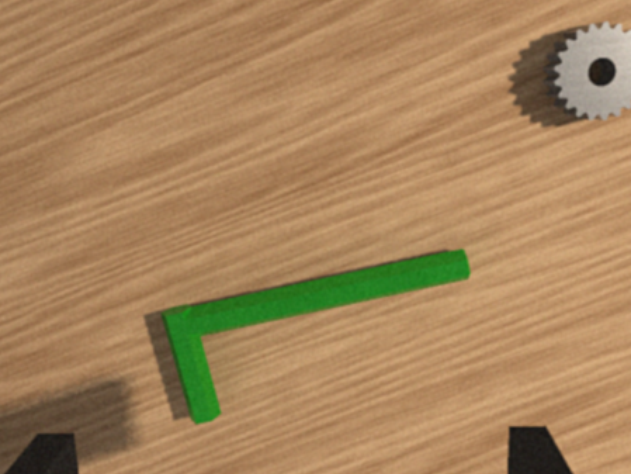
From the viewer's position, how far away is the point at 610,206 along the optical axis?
0.21 metres

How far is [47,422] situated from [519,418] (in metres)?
0.14

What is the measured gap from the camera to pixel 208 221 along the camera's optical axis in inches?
8.21

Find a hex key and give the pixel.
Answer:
(290, 304)

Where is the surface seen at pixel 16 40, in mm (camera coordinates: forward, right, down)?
(198, -79, -52)

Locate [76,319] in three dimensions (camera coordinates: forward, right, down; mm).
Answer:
(214, -69, 24)

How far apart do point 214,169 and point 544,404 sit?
121 mm

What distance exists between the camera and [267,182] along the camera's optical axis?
206 mm

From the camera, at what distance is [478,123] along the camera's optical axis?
20.3cm

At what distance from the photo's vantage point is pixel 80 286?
212mm

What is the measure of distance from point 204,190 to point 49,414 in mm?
83

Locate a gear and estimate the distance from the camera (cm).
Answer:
[613,76], 19.1 cm

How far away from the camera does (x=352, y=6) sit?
0.644 ft

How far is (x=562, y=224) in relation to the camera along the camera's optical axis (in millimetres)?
209

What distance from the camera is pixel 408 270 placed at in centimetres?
20.4

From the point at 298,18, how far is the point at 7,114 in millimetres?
83
